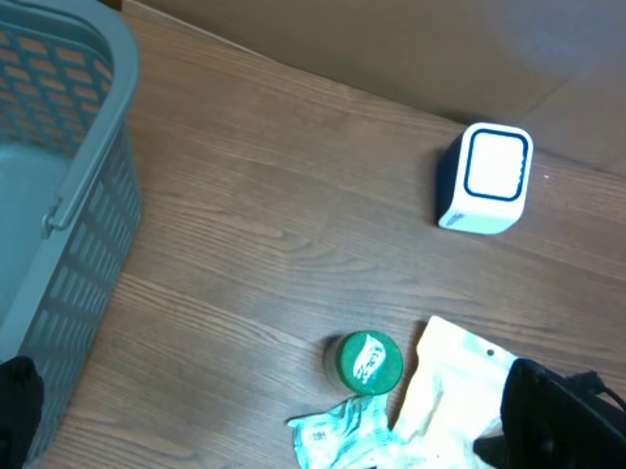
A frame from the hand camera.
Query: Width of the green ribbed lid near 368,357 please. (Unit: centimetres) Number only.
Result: 6.8
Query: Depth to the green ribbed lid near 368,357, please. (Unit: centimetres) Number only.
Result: 43.5
